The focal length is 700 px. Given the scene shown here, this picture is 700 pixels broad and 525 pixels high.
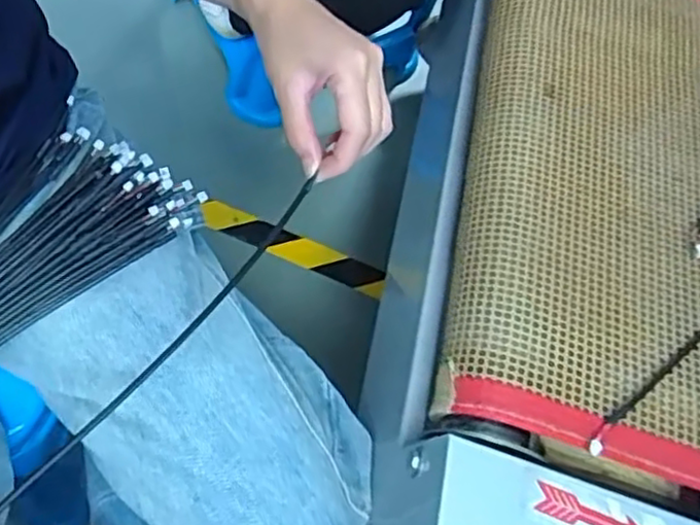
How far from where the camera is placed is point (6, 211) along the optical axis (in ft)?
1.324

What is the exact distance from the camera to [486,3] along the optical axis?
0.598 metres

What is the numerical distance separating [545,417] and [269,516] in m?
0.161

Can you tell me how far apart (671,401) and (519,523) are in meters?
0.125

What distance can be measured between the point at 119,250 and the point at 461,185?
0.255 meters

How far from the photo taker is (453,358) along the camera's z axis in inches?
17.47

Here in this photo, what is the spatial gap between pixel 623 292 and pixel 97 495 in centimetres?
36.0

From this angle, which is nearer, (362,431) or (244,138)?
(362,431)

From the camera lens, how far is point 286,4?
384mm

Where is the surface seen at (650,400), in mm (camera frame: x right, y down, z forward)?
(162, 73, 451)

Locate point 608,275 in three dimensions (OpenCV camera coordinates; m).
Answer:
(0.153, 0.004, 0.472)

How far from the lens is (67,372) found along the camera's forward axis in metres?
0.427

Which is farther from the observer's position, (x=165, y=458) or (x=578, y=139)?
(x=578, y=139)

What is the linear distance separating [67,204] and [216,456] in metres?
0.176

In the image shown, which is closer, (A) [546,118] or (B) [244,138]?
(A) [546,118]

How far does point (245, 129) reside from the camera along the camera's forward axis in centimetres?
111.8

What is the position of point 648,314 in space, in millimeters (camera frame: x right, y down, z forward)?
(171, 26, 468)

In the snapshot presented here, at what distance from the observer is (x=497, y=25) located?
1.831 ft

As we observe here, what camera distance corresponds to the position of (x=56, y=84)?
0.446m

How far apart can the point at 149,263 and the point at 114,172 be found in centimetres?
6.3

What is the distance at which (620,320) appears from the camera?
0.462 m

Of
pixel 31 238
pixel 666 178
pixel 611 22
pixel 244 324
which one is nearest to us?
pixel 31 238

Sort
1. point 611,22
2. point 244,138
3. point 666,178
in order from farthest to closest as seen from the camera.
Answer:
point 244,138
point 611,22
point 666,178
